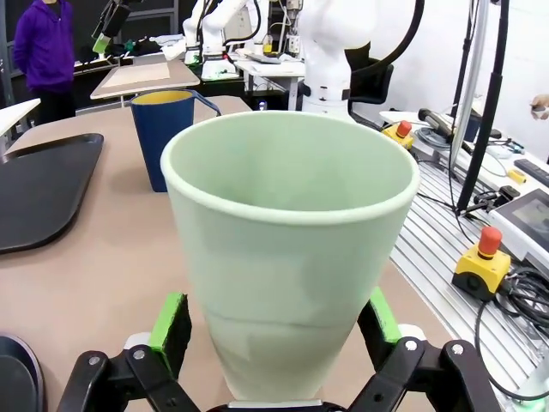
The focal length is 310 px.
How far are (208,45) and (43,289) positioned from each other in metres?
1.66

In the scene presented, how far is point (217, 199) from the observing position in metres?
0.07

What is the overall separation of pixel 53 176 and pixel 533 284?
0.83m

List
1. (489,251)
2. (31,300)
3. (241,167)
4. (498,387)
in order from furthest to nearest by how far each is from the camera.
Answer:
(489,251) → (498,387) → (31,300) → (241,167)

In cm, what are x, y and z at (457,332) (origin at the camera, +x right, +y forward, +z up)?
(26.5, 37.0, -17.5)

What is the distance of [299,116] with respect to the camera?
132 millimetres

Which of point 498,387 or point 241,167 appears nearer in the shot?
point 241,167

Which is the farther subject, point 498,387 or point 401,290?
point 498,387

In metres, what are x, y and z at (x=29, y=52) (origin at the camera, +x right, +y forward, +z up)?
(-1.481, 1.273, 0.962)

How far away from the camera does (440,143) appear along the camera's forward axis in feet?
2.69

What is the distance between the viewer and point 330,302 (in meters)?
0.09

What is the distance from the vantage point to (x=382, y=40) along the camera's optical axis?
8.581 ft

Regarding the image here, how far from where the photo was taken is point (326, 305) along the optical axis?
86 mm

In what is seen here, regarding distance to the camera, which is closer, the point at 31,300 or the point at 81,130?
the point at 31,300

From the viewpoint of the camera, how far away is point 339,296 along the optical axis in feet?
0.28

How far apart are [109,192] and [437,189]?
71.6cm

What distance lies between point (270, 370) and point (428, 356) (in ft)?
0.20

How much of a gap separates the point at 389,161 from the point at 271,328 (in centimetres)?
7.4

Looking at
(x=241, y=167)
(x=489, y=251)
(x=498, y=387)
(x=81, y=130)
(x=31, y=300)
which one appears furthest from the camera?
(x=81, y=130)

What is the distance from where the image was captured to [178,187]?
0.08 metres

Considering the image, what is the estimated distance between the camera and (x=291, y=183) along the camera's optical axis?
0.471 ft

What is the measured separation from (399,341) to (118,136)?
0.59m

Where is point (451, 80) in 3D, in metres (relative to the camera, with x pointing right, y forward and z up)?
(1.406, 2.022, 1.036)
